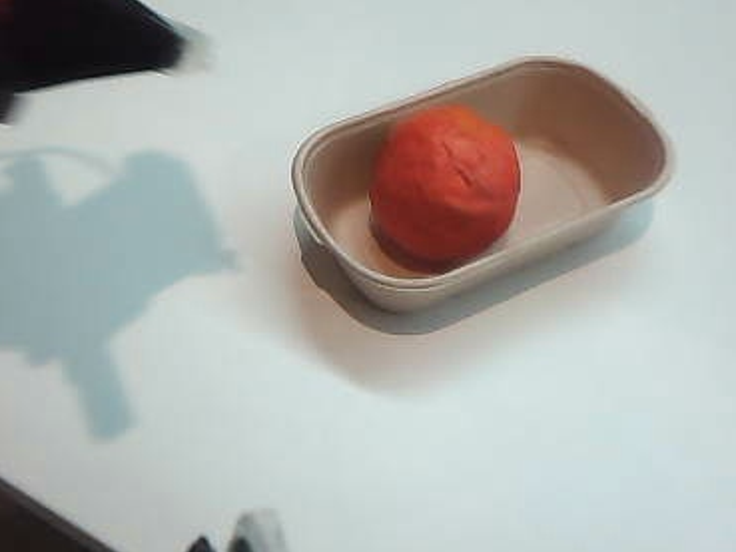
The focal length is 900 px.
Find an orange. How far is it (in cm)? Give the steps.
Location: (445, 174)
Endpoints: (371, 184), (519, 184)
Size in pixels = 519 − 371 = 148 px
Physical size ≈ 7.2 cm
Distance from the camera = focal length × physical size / size in pixels = 900 × 7.2 / 148 = 43.8 cm
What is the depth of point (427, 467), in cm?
39.9
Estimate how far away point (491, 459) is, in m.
0.40
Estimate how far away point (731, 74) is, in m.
0.56
